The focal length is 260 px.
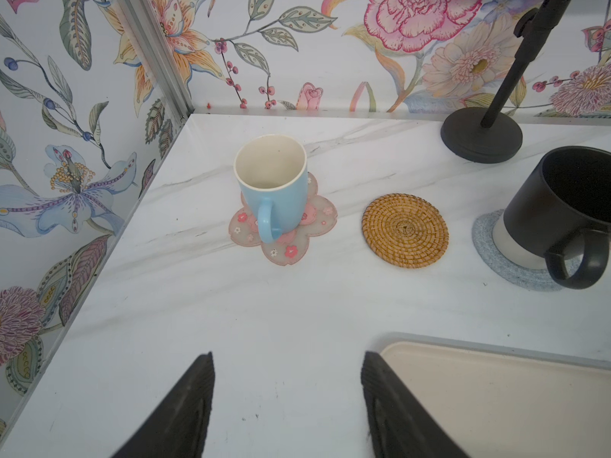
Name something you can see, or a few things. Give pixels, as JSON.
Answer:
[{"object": "blue cup", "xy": [271, 186]}]

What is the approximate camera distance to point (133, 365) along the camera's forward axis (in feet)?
0.919

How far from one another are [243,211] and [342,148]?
19.7 centimetres

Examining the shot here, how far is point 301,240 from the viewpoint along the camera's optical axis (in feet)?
1.156

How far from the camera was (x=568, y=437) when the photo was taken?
0.243 meters

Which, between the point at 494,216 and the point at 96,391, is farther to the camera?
the point at 494,216

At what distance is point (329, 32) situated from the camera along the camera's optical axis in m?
0.415

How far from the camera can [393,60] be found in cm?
43.8

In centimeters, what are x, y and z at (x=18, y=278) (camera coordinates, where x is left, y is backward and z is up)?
(35.2, -29.3, -5.6)

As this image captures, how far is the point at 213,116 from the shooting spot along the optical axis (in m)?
0.502

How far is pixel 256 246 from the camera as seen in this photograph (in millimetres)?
350

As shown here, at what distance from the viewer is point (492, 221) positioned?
35.2cm

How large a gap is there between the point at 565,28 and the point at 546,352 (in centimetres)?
41.3

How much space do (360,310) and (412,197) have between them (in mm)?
171

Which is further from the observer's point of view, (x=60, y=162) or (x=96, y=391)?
(x=60, y=162)

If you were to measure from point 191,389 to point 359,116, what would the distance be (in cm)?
51.3

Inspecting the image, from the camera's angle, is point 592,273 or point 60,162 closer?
point 592,273

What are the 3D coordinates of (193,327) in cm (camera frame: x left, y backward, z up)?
(13.4, -29.9, -10.8)
